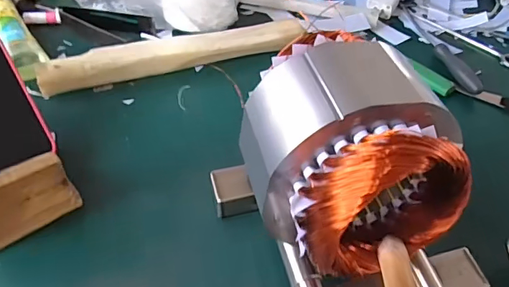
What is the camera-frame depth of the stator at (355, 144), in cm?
33.4
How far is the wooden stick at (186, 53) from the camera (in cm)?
57.7
